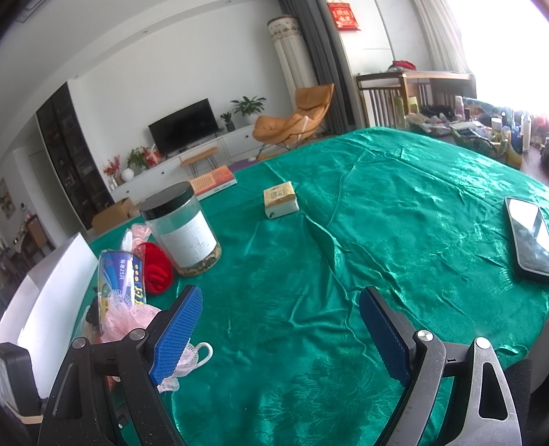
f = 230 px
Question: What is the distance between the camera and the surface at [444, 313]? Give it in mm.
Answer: 146 millimeters or so.

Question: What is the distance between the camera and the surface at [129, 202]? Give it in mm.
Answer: 2641 millimeters or so.

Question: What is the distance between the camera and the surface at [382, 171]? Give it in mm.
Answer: 397 millimeters or so.

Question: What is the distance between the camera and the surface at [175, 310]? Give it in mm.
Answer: 85 millimeters or so.

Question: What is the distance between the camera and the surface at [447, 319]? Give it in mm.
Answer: 140 millimeters or so.

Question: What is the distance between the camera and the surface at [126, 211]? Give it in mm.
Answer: 2505 millimeters or so.

